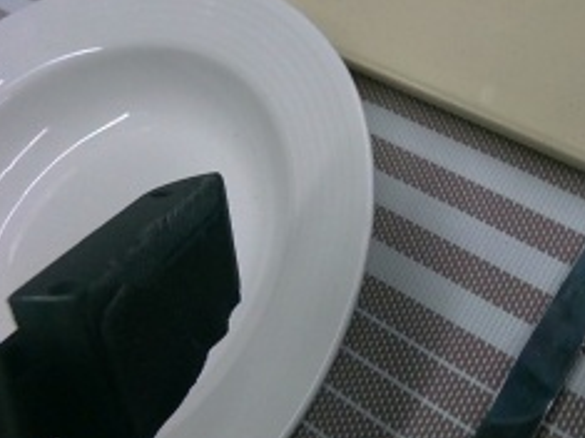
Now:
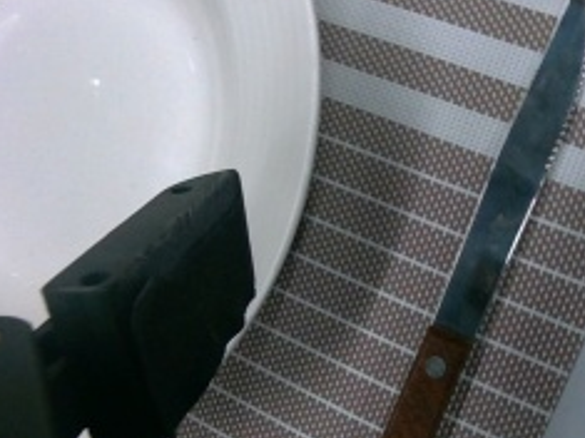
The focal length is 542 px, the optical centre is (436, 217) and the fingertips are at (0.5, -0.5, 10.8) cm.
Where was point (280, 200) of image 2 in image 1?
[308, 362]
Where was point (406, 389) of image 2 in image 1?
out of view
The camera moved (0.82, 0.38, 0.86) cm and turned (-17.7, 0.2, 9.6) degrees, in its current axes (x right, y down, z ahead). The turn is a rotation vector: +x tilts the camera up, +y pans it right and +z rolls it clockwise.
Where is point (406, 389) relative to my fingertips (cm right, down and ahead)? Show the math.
In image 1: out of view, so can't triangulate
Depth by eye ≈ 15.9 cm
Right of the camera = (x - centre x) * depth / focal length = (406 - 436) * 15.9 / 542 = -0.9 cm
Down from the camera = (y - centre y) * depth / focal length = (389 - 217) * 15.9 / 542 = 5.0 cm
From the fingertips = (right, down, depth) - fingertips = (-0.9, 5.0, 15.9) - (0.5, -0.5, 10.8) = (-1.4, 5.5, 5.1) cm
Between the fingers? no
